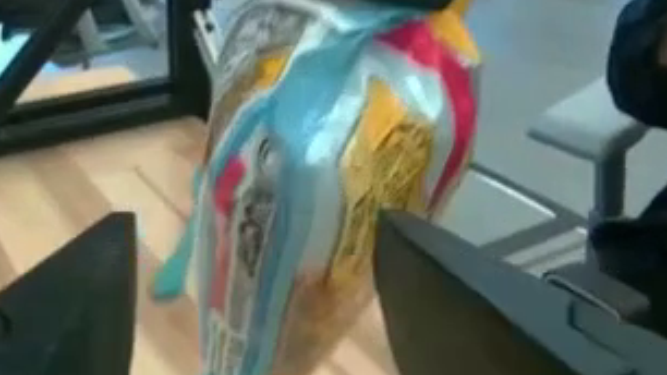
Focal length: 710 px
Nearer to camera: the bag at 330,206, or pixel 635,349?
That would be pixel 635,349.
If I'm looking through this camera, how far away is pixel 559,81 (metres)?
It's about 3.310 metres away.
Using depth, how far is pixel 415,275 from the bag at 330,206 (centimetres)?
Straight line: 5.6 centimetres.
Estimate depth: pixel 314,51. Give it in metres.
0.156 metres.
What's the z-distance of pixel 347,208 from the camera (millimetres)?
The depth is 152 millimetres.
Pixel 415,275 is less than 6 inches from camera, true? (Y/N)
Y
